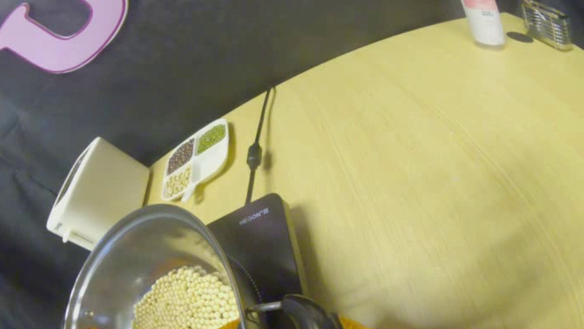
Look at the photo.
The depth of the spot at column 118, row 273 is 22.9 centimeters.
The spot at column 70, row 312 is at a depth of 19.0 centimeters.
Comparing the spot at column 237, row 117 and the spot at column 463, row 121, the smaller distance from the camera belongs to the spot at column 463, row 121.
The spot at column 59, row 183 is more remote from the camera than the spot at column 338, row 138 by 13.2 centimeters.
The distance between the camera and the spot at column 515, row 205 comes out to 18.4 centimeters.
Going straight from the spot at column 118, row 273 to the spot at column 515, row 205 covers 40.9 centimeters.
